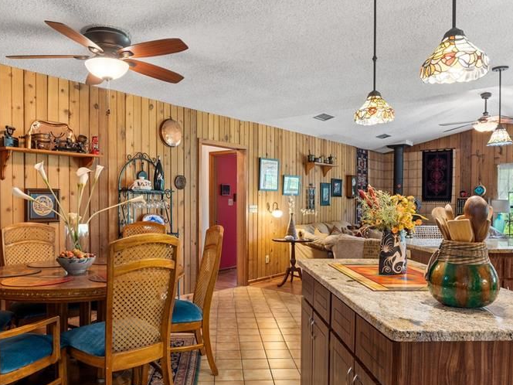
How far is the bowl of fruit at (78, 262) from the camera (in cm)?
257.4
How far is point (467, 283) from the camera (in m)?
1.42
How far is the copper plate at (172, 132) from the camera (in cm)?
485.2
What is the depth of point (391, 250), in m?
2.04
